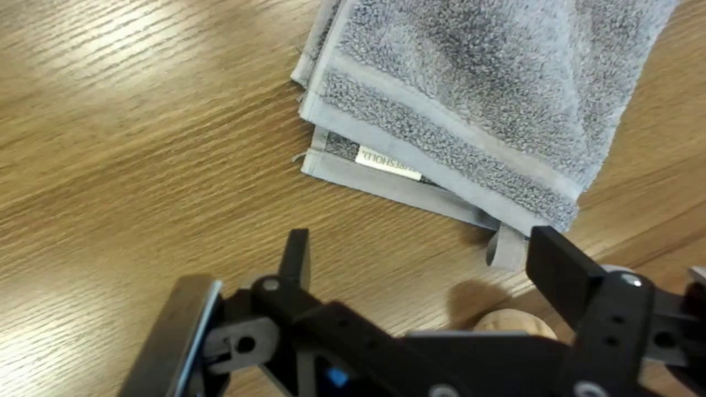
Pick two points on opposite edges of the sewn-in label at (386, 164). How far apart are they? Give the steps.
Actual span: about 4.1 cm
Endpoints: (357, 153), (421, 177)
Apparent span = sqrt((421 - 357)^2 + (177 - 153)^2) = 68 px
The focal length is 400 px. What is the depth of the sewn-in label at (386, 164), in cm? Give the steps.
Depth = focal length * actual span / apparent span = 400 * 4.1 / 68 = 24.1 cm
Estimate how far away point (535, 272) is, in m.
0.159
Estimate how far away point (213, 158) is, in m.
0.224
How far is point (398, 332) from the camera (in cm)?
26.6
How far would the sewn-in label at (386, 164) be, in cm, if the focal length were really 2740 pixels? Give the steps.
Depth = focal length * actual span / apparent span = 2740 * 4.1 / 68 = 165.2 cm
